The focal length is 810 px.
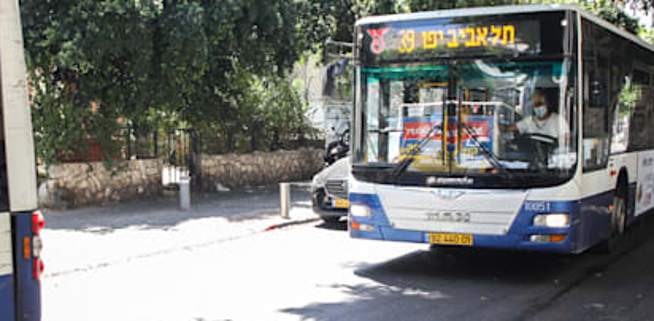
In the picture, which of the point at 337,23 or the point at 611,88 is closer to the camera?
the point at 611,88

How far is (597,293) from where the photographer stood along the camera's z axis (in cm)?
881

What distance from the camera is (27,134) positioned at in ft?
16.5

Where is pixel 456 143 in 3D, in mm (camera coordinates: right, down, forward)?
(1406, -190, 8986)

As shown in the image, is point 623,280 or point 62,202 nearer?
point 623,280

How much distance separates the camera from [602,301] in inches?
332

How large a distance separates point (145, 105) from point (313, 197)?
4.34m

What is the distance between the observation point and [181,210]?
15.7 m

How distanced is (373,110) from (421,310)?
255 cm

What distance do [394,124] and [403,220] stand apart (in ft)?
3.55

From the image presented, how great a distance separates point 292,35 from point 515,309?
35.5 feet

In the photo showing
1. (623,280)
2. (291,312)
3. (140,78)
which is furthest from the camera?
(140,78)

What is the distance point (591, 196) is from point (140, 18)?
8317 mm

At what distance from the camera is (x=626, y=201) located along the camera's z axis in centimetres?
1173

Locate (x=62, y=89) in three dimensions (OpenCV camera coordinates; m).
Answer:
(-5.26, -1.40, 15.68)

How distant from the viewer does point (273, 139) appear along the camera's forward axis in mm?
21961

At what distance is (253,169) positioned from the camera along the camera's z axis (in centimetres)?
2068

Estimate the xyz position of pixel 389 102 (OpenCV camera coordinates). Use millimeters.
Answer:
(715, -673, 9372)

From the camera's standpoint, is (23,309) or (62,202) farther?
(62,202)

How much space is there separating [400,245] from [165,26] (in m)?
6.14

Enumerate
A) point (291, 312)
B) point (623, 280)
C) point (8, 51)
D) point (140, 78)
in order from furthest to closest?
point (140, 78) → point (623, 280) → point (291, 312) → point (8, 51)

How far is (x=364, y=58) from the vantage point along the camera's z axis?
9503 mm

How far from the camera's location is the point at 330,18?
68.6 ft
